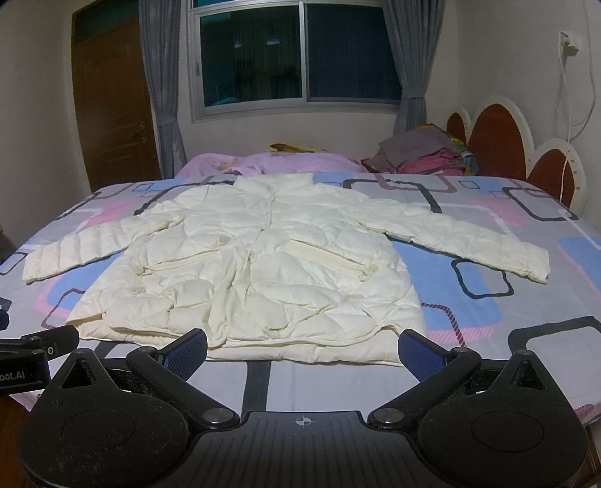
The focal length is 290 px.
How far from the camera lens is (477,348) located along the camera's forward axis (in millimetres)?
291

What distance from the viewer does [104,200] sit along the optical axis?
0.804 m

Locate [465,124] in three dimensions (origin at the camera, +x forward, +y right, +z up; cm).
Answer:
(164.6, 110.9, 83.5)

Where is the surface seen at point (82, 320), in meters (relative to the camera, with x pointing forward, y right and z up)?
(0.315, -0.306, -0.100)

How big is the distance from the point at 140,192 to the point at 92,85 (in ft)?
6.478

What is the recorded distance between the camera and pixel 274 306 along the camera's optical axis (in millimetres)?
324

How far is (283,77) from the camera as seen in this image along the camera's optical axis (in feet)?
6.249

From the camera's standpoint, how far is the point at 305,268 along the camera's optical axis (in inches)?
15.87

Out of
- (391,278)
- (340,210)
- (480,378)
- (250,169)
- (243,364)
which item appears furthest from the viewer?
(250,169)

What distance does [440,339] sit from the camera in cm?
31.1

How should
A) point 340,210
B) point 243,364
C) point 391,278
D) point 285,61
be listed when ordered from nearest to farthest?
point 243,364
point 391,278
point 340,210
point 285,61

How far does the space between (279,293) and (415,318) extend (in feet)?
0.525

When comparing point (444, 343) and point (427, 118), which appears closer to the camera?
point (444, 343)

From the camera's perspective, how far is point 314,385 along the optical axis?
0.871 ft

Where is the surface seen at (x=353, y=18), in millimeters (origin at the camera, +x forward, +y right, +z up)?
(1649, 371, 1668)

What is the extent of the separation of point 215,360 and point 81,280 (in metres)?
0.351

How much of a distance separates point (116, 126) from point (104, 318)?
2.329 m

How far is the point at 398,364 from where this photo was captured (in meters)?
0.274

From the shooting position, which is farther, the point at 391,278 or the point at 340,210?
the point at 340,210

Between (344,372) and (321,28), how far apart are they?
223.5 centimetres

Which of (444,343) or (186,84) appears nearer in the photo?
(444,343)

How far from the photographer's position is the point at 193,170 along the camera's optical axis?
136.6 cm

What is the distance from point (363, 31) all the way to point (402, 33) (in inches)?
11.48
